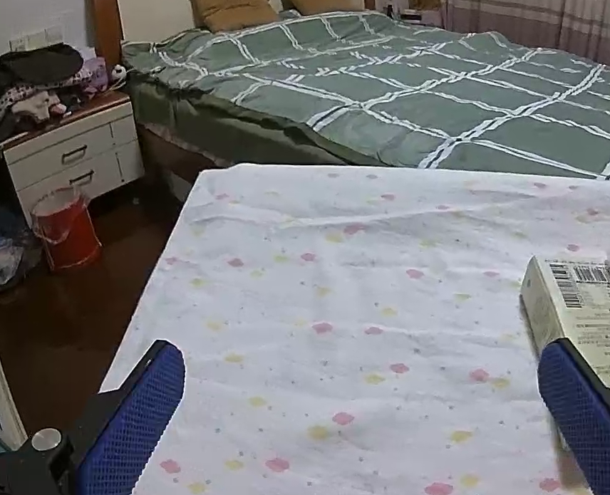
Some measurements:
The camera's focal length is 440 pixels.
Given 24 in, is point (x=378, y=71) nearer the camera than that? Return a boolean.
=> False
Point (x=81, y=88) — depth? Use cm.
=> 156.9 cm
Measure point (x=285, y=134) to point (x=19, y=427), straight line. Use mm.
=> 1097 mm
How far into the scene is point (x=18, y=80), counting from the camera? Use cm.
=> 134.4 cm
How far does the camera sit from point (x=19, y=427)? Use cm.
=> 94.6 cm
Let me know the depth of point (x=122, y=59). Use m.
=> 1.790 m
